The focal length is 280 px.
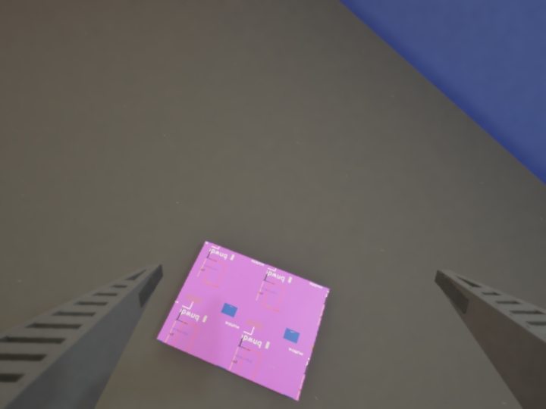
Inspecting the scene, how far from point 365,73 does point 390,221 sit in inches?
11.28

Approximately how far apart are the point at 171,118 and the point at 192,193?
14.0cm

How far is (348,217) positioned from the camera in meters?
0.393

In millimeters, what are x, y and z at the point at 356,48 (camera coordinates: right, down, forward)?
(158, -298, 543)

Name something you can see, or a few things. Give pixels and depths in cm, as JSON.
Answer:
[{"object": "box", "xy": [247, 319], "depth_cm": 31.0}]

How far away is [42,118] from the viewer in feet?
1.430

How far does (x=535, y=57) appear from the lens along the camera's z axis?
1.314 feet

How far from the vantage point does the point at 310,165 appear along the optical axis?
1.396 ft

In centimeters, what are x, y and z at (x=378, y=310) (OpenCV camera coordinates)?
(12.7, 12.8, 34.3)

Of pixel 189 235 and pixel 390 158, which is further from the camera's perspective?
pixel 390 158

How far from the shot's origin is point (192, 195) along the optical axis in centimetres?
39.5

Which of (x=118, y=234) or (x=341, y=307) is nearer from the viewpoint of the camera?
(x=341, y=307)

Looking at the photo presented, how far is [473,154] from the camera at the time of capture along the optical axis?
0.450 meters

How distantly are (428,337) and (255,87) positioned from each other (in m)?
0.441

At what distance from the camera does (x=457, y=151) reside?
1.479 feet

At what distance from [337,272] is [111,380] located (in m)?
0.276

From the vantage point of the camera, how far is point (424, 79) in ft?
1.695

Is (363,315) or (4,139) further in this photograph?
(4,139)
